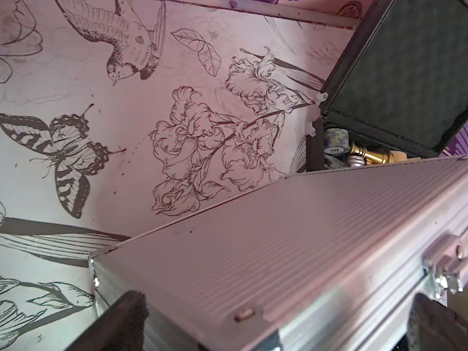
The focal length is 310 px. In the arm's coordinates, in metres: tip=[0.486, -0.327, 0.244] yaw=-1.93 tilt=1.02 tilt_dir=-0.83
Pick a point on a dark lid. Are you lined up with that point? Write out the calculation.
Dark lid: at (424, 59)
Going straight down, the gripper lands at: (279, 309)
Offset right in the picture ≈ 0.328 m
Offset up in the picture ≈ 0.272 m
Picture right, in the arm's axes = (cos(yaw), sin(yaw)) = (cos(-1.93), sin(-1.93)) = (-0.352, -0.936)
Picture up, in the arm's axes = (-sin(yaw), cos(yaw)) = (0.936, -0.352)
Move = offset right · picture right + offset up · picture up = 0.328 · (-0.352, -0.936) + 0.272 · (0.936, -0.352) = (0.139, -0.403) m
Goal = tip + move = (0.486, -0.327) + (0.139, -0.403) = (0.625, -0.730) m
Distance to move = √(0.139² + (-0.403)²) = 0.426 m
Lined up (within 0.02 m)? 0.426 ≥ 0.02, so no
